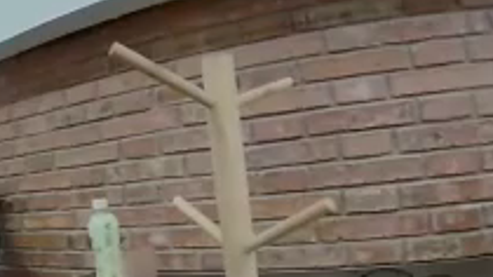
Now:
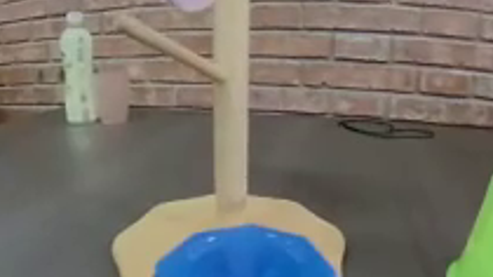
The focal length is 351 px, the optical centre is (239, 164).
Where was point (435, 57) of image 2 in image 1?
[443, 197]
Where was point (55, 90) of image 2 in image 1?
[84, 256]
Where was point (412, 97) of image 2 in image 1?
[426, 238]
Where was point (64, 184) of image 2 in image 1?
out of view
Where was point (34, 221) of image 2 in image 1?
out of view
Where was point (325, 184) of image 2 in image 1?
out of view
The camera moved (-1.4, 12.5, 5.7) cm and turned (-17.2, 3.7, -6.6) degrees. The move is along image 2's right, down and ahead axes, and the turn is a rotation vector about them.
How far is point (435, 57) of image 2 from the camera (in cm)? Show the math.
In image 1: (443, 197)
Lens distortion: too large to triangulate
Depth by eye ≈ 65.3 cm
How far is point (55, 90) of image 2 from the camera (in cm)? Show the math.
In image 1: (84, 256)
Lens distortion: too large to triangulate
Depth by eye ≈ 90.3 cm
